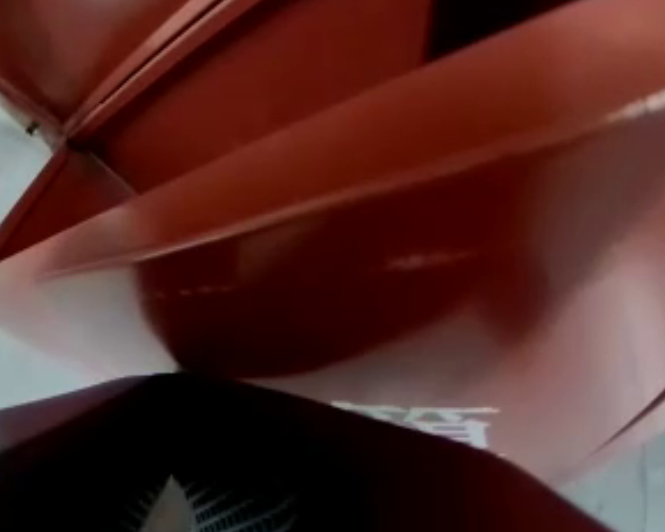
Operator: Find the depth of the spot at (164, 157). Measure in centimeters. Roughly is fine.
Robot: The camera is 24 centimeters from the spot at (164, 157).
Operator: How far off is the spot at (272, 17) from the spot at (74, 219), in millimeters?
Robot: I get 211 millimeters.
